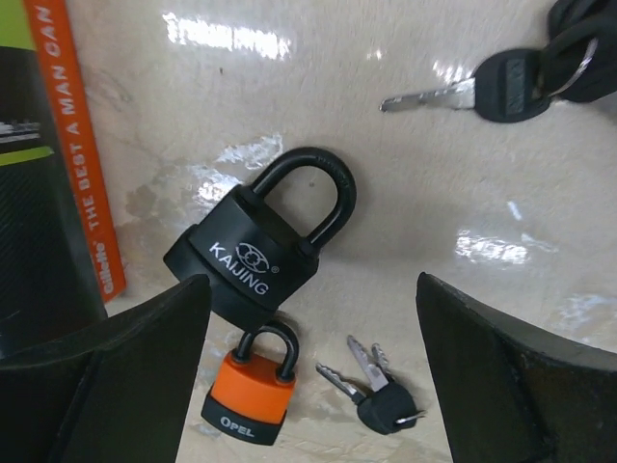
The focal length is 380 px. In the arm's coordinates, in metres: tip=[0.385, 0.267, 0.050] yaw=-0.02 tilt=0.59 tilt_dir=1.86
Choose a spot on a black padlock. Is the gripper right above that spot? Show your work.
Black padlock: pixel (255, 259)
Going straight down, the gripper lands at: (325, 256)
Gap right in the image: about -0.027 m
Gap up in the image: about 0.003 m
Image right, in the arm's axes = (cos(yaw), sin(yaw)) = (cos(-0.02), sin(-0.02)) = (1.000, -0.020)
Image up, in the arm's axes = (-sin(yaw), cos(yaw)) = (0.020, 1.000)
Move = gap right * image right + gap up * image up = -0.027 * (1.000, -0.020) + 0.003 * (0.020, 1.000) = (-0.027, 0.004) m
New position = tip + move = (0.385, 0.267) + (-0.027, 0.004) = (0.358, 0.271) m
Length of the move = sqrt((-0.027)^2 + 0.004^2) = 0.027 m
Lined up (within 0.02 m)? 0.027 >= 0.02, so no
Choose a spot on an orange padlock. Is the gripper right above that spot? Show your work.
Orange padlock: pixel (252, 391)
Going straight down, the gripper lands at: (325, 256)
Gap right in the image: about -0.037 m
Gap up in the image: about -0.077 m
Image right, in the arm's axes = (cos(yaw), sin(yaw)) = (cos(-0.02), sin(-0.02)) = (1.000, -0.020)
Image up, in the arm's axes = (-sin(yaw), cos(yaw)) = (0.020, 1.000)
Move = gap right * image right + gap up * image up = -0.037 * (1.000, -0.020) + (-0.077) * (0.020, 1.000) = (-0.039, -0.076) m
New position = tip + move = (0.385, 0.267) + (-0.039, -0.076) = (0.346, 0.191) m
Length of the move = sqrt((-0.039)^2 + (-0.076)^2) = 0.085 m
Lined up (within 0.02 m)? 0.085 >= 0.02, so no
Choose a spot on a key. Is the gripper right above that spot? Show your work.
Key: pixel (502, 92)
Going straight down, the gripper lands at: (325, 256)
Gap right in the image: about 0.068 m
Gap up in the image: about 0.071 m
Image right, in the arm's axes = (cos(yaw), sin(yaw)) = (cos(-0.02), sin(-0.02)) = (1.000, -0.020)
Image up, in the arm's axes = (-sin(yaw), cos(yaw)) = (0.020, 1.000)
Move = gap right * image right + gap up * image up = 0.068 * (1.000, -0.020) + 0.071 * (0.020, 1.000) = (0.069, 0.070) m
New position = tip + move = (0.385, 0.267) + (0.069, 0.070) = (0.454, 0.337) m
Length of the move = sqrt(0.069^2 + 0.070^2) = 0.098 m
Lined up (within 0.02 m)? 0.098 >= 0.02, so no
